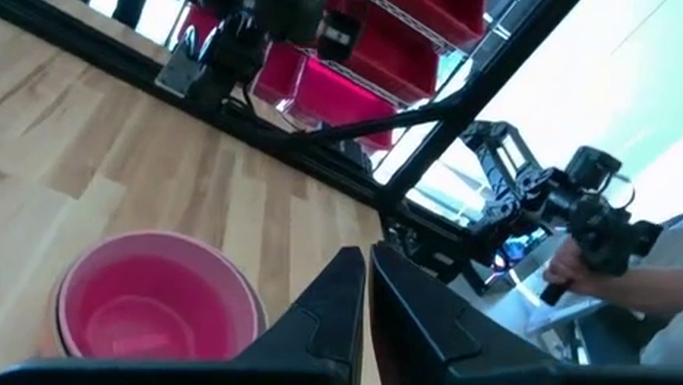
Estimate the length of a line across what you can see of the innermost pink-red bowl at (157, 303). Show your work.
True size ≈ 15.4 cm
Opposite edges: (59, 293), (256, 297)
Apparent size = sqrt((256 - 59)^2 + (297 - 293)^2) = 197 px
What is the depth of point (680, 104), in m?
2.77
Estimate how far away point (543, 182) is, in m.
0.88
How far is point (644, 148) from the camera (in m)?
2.94
